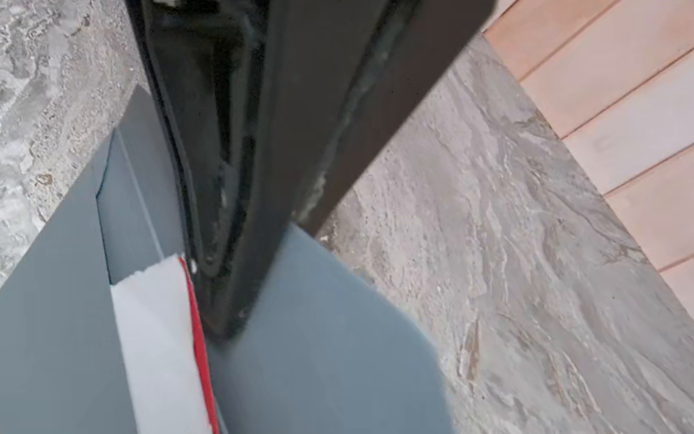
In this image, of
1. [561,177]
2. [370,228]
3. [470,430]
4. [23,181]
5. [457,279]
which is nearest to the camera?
[23,181]

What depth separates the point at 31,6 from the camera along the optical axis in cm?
32.2

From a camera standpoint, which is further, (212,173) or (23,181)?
(23,181)

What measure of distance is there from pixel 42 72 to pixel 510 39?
0.538m

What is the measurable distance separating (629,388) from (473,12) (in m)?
0.444

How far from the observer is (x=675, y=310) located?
0.604 m

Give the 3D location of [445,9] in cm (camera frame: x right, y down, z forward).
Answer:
(1.4, -3.3, 11.0)

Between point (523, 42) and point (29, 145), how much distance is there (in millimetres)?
565

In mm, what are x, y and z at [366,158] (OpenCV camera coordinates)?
(2, -11, 120)

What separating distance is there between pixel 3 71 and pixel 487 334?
344 millimetres

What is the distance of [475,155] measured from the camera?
55.1cm

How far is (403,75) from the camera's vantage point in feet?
0.373

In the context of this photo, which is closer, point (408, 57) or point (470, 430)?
point (408, 57)

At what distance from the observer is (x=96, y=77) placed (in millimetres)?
327

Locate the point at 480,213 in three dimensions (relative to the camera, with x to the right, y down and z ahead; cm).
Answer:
(9.3, -0.1, 50.5)

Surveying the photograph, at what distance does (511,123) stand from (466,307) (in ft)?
0.818

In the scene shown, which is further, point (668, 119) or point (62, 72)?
point (668, 119)

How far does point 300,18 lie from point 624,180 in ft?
2.029

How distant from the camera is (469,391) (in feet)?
1.269

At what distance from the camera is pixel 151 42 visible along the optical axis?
123mm

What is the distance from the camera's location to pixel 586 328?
1.657 ft

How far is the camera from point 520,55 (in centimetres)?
70.9

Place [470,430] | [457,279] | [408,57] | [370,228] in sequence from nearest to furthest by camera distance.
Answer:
[408,57]
[470,430]
[370,228]
[457,279]
